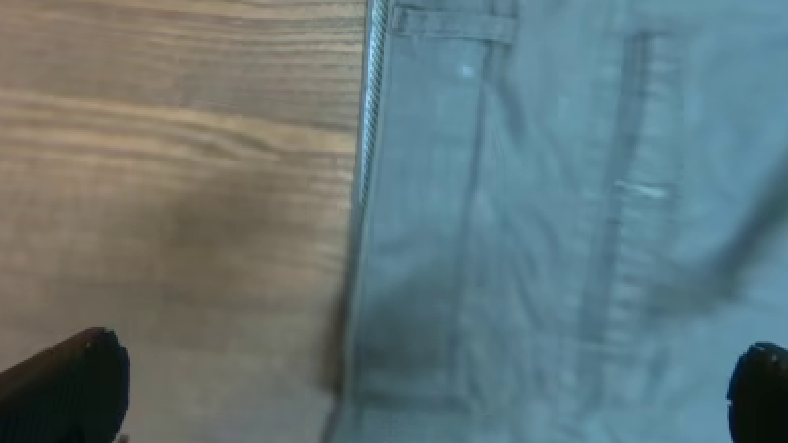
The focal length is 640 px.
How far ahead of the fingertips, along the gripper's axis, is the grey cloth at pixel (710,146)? Estimated 16.7 cm.
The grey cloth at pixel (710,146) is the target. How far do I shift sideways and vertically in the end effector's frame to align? Shift 11.6 cm to the right and 4.8 cm down.
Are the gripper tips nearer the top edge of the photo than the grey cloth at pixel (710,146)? No.
